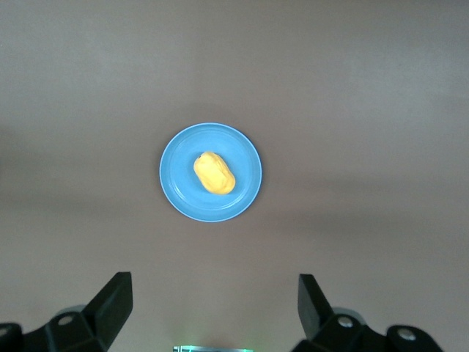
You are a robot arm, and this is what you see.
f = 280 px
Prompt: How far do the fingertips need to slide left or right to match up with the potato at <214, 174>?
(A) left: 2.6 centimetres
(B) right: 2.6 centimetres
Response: A

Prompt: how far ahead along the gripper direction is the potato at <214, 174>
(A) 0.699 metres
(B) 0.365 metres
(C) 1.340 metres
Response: B

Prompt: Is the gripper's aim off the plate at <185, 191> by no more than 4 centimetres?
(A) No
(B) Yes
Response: A

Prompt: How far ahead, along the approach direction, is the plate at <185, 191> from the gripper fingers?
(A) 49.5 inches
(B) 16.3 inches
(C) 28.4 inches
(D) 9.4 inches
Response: B

